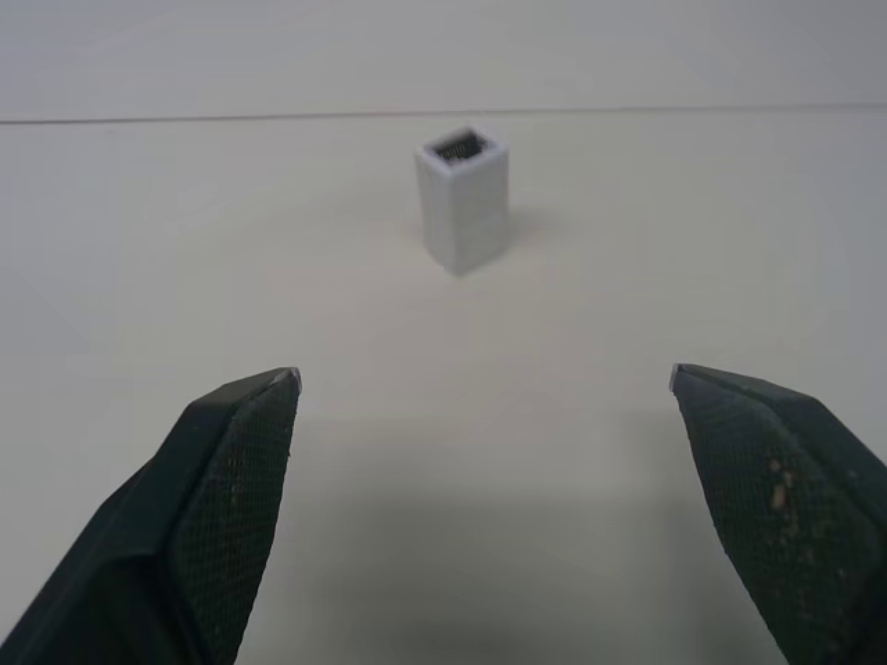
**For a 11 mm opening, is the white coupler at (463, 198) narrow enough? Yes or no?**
No

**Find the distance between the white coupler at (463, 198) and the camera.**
Approximately 15 cm

